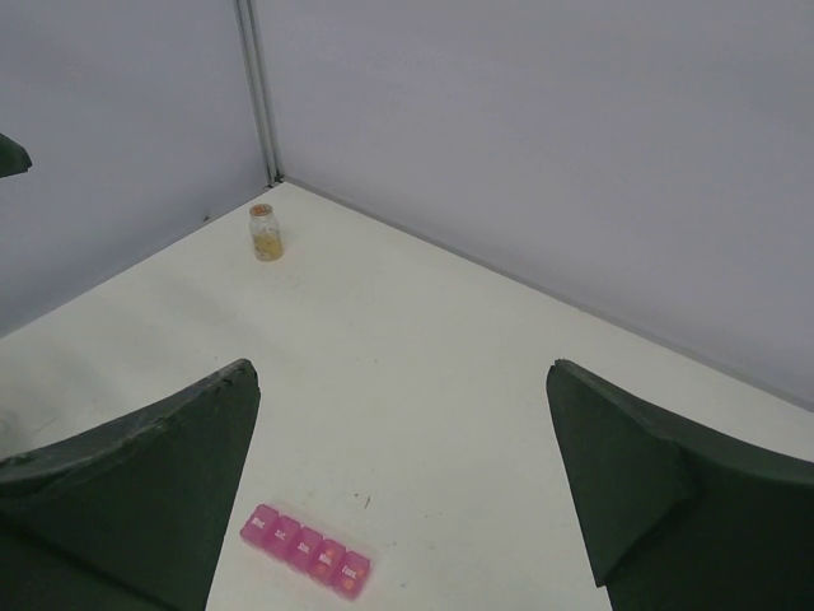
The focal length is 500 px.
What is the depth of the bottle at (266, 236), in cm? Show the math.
Real size ≈ 10.1 cm
Opposite edges: (259, 204), (271, 260)
Size in pixels = √((271 − 259)² + (260 − 204)²) = 57 px
Distance = focal length × real size ÷ size in pixels = 500 × 10.1 ÷ 57 = 88.6 cm
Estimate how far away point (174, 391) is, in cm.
68.2
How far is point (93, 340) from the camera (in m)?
0.746
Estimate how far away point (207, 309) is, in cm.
79.9
